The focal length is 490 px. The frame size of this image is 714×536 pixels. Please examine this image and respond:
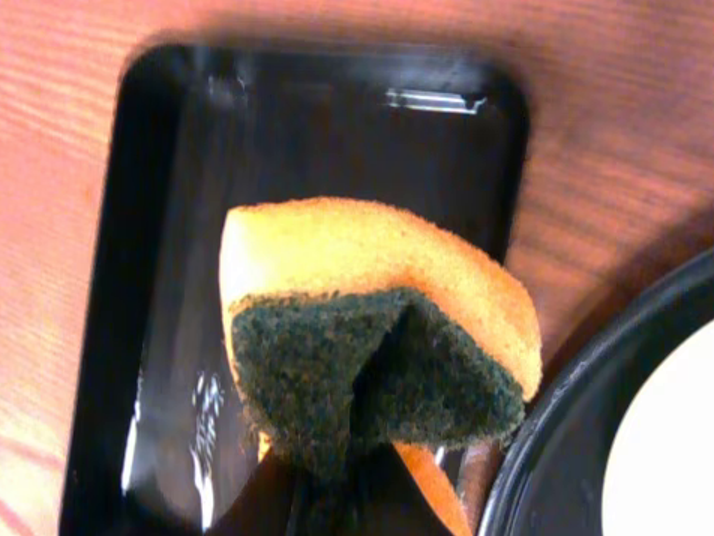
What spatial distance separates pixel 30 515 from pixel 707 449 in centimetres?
36.7

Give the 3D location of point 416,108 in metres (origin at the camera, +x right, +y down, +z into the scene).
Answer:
(0.027, -0.074, 0.229)

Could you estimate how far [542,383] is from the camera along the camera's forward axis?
0.217m

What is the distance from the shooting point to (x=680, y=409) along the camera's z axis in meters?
0.201

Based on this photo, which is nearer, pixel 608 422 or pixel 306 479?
pixel 306 479

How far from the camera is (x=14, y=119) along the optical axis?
0.291 meters

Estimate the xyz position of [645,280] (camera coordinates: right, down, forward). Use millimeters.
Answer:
(119, 5, 206)

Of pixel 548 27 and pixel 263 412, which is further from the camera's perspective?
pixel 548 27

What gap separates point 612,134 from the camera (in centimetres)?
20.9

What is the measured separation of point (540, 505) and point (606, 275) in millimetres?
104

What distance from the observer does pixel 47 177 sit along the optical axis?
285 mm

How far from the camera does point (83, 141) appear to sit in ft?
0.910

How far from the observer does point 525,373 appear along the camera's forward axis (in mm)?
85

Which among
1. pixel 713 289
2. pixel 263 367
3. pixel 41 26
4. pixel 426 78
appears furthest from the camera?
pixel 41 26

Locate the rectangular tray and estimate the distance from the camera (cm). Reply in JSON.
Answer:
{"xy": [180, 224], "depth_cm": 26.0}

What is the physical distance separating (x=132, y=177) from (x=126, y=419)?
134mm

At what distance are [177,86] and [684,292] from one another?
0.836ft

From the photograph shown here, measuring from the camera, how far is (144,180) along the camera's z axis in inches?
9.91

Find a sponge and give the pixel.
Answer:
[372, 329]
